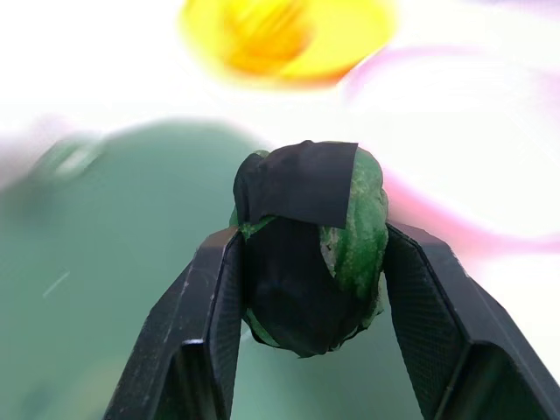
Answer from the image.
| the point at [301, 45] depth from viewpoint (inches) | 12 |
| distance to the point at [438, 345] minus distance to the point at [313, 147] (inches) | -1 |
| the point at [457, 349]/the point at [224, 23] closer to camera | point at [457, 349] |
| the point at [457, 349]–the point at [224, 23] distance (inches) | 13 |
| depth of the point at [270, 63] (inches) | 11 |
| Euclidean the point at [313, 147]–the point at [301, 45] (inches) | 9 |
